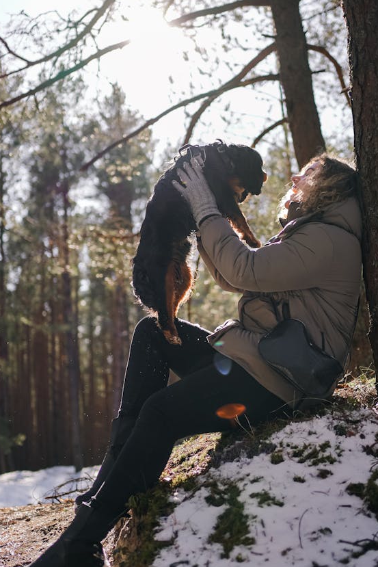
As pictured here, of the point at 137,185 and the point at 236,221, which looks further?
the point at 137,185

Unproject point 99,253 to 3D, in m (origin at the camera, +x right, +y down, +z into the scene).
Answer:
(-1.21, -0.41, 7.83)

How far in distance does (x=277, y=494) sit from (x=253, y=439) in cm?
40

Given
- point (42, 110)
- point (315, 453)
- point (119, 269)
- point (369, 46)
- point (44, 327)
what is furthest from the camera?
point (44, 327)

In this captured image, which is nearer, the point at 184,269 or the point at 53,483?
the point at 184,269

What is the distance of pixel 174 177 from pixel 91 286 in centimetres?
1954

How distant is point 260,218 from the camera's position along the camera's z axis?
702 cm

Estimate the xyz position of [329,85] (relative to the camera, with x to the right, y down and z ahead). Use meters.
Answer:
(1.82, -2.55, 7.27)

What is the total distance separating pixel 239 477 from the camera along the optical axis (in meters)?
2.28

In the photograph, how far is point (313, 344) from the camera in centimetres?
238

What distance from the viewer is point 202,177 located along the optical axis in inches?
105

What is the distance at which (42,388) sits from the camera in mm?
20221

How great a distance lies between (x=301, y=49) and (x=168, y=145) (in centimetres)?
465

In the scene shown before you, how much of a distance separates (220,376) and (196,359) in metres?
0.48

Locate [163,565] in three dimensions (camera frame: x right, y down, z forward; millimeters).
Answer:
(-84, 948, 1985)

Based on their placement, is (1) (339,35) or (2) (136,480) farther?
(1) (339,35)

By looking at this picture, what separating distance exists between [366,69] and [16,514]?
3.65 metres

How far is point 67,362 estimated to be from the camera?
1886cm

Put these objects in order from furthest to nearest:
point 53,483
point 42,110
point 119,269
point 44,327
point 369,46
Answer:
point 44,327
point 53,483
point 119,269
point 42,110
point 369,46

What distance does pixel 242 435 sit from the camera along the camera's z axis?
263 centimetres

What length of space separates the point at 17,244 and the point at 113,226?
915 centimetres

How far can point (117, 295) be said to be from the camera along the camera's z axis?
55.5 feet

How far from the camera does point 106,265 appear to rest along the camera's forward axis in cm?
751
